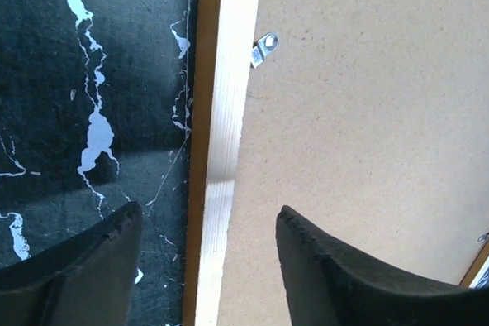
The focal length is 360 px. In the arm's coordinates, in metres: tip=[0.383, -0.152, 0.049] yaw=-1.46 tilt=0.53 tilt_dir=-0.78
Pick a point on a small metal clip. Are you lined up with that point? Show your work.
Small metal clip: at (268, 42)
Going straight down, the gripper lands at: (185, 177)
Gap right in the picture ≈ 0.036 m
Gap up in the picture ≈ 0.060 m
Picture right, in the arm's axes = (cos(yaw), sin(yaw)) = (cos(-1.46), sin(-1.46)) = (0.111, -0.994)
Picture up, in the arm's axes = (-sin(yaw), cos(yaw)) = (0.994, 0.111)
Move = gap right × picture right + gap up × picture up = 0.036 × (0.111, -0.994) + 0.060 × (0.994, 0.111) = (0.064, -0.029) m
New position = tip + move = (0.383, -0.152) + (0.064, -0.029) = (0.447, -0.181) m
Length of the move = √(0.064² + (-0.029)²) = 0.070 m
Lined up (within 0.02 m)? 0.070 ≥ 0.02, so no
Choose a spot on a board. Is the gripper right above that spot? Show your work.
Board: at (31, 67)
Going straight down, the gripper lands at: (185, 177)
Gap right in the picture ≈ -0.054 m
Gap up in the picture ≈ 0.057 m
Picture right, in the arm's axes = (cos(yaw), sin(yaw)) = (cos(-1.46), sin(-1.46)) = (0.111, -0.994)
Picture up, in the arm's axes = (-sin(yaw), cos(yaw)) = (0.994, 0.111)
Move = gap right × picture right + gap up × picture up = -0.054 × (0.111, -0.994) + 0.057 × (0.994, 0.111) = (0.051, 0.060) m
New position = tip + move = (0.383, -0.152) + (0.051, 0.060) = (0.434, -0.092) m
Length of the move = √(0.051² + 0.060²) = 0.079 m
Lined up (within 0.02 m)? 0.079 ≥ 0.02, so no
